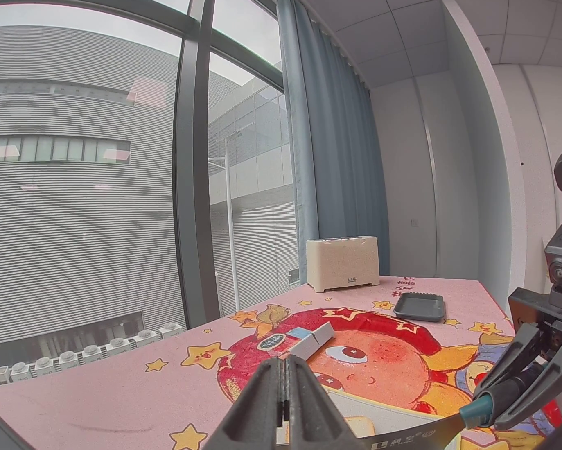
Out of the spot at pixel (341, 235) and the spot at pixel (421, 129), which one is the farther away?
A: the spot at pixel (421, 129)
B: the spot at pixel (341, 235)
A
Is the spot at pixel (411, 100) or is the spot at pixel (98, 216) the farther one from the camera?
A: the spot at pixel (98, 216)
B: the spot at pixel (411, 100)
B
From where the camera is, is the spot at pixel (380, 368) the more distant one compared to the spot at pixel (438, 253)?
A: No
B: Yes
A
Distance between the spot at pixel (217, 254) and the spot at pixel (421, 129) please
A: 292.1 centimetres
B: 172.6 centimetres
A
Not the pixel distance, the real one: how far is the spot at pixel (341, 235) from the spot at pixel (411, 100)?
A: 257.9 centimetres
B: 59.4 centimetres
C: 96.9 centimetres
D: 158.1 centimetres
A
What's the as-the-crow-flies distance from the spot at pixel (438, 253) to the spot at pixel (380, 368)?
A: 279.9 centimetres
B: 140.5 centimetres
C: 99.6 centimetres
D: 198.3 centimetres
A
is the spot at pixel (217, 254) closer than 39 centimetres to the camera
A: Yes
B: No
B
